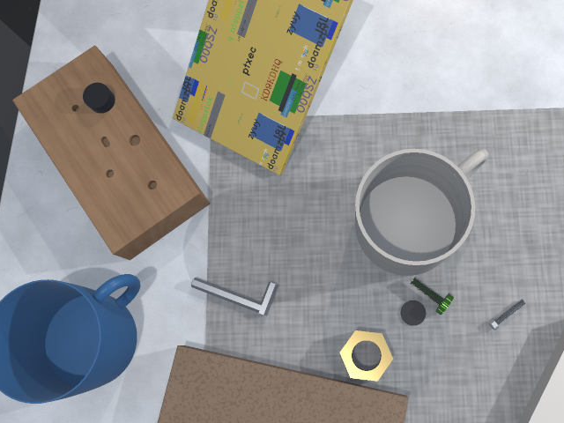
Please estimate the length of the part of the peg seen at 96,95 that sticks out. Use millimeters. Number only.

13

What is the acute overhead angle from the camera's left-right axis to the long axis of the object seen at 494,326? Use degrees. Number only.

35

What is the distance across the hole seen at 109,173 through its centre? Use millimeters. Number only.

7

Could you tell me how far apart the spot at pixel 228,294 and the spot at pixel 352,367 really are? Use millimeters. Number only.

123

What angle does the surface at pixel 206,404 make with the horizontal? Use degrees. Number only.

0

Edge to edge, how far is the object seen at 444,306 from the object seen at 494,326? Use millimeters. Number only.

36

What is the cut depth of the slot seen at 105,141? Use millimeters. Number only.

5

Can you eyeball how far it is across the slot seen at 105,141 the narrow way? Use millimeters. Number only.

6

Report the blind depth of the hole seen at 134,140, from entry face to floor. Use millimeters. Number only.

5

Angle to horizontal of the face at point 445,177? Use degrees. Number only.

90

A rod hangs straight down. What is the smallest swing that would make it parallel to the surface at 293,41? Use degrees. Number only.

56

